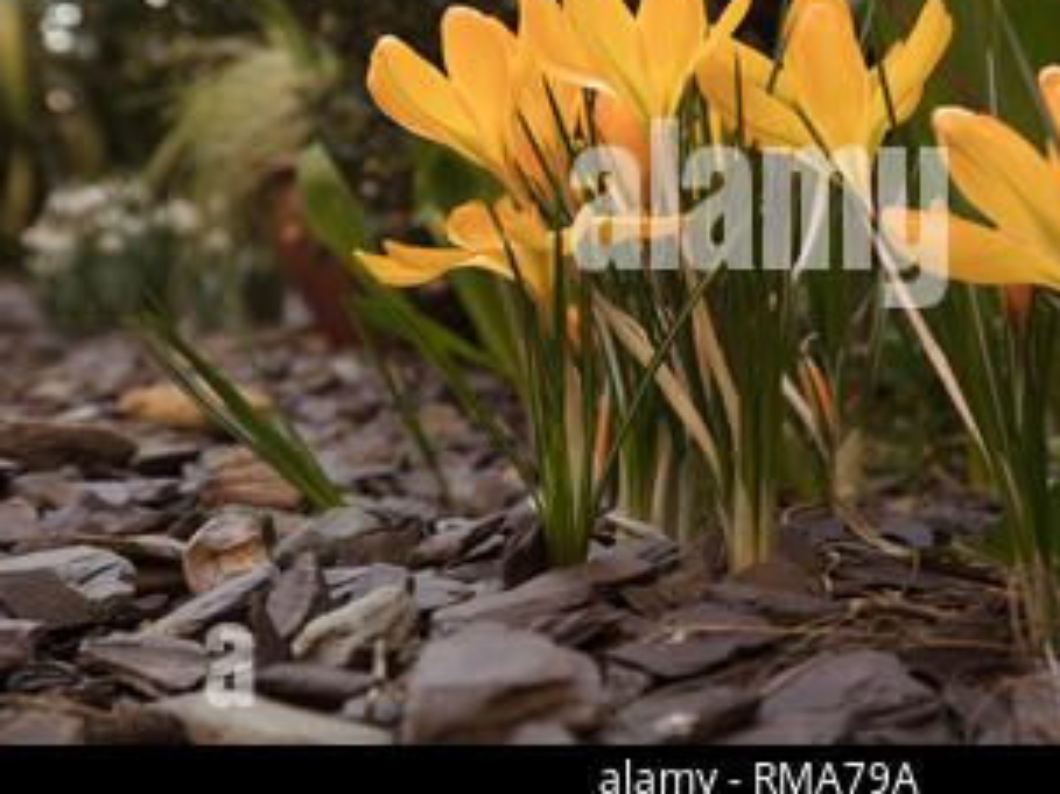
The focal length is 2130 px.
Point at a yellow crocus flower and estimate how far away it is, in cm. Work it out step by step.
Position in the image: (827, 82)
Opposite edges: (708, 99), (939, 61)
Size in the image = √((939 − 708)² + (99 − 61)²) = 234 px
Actual size ≈ 4.6 cm
Distance from the camera = focal length × actual size / size in the image = 2130 × 4.6 / 234 = 41.9 cm
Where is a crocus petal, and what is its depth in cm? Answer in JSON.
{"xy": [970, 250], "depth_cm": 37.8}
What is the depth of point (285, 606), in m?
0.445
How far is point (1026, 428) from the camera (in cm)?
42.4
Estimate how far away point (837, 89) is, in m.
0.415
